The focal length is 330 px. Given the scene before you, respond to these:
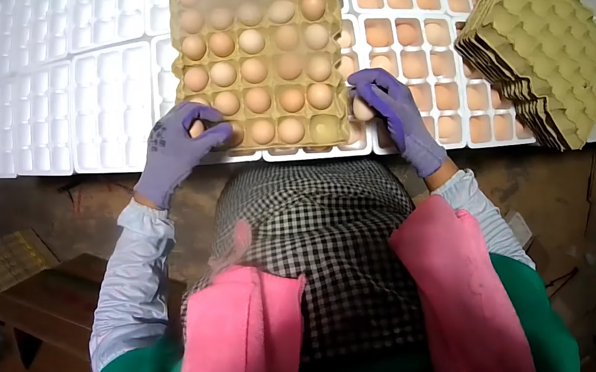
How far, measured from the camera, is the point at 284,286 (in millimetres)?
258

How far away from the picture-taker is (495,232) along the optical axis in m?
0.375

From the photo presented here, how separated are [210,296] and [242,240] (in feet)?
0.248

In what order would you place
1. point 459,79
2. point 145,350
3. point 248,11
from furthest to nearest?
1. point 459,79
2. point 248,11
3. point 145,350

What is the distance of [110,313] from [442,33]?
70.0cm

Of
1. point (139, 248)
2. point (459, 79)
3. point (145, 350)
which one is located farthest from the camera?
point (459, 79)

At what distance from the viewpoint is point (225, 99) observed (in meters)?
0.498

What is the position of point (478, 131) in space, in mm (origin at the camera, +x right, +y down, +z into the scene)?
(360, -97, 579)

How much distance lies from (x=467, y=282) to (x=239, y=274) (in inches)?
6.74

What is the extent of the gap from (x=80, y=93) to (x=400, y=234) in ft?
2.021

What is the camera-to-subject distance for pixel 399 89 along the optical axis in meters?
0.403

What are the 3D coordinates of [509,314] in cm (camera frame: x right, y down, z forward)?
(16.4, 9.8, 20.1)

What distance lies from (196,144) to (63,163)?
1.229 ft

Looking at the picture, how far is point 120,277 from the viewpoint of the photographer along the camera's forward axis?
1.135 ft

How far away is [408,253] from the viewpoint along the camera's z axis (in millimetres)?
267

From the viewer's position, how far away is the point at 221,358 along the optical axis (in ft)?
0.648

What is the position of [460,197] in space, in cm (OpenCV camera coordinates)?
(20.9, 1.7, 38.9)

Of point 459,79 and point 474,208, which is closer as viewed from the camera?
point 474,208

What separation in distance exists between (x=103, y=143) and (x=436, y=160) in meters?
0.568

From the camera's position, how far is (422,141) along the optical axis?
0.403m

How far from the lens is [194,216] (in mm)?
1360
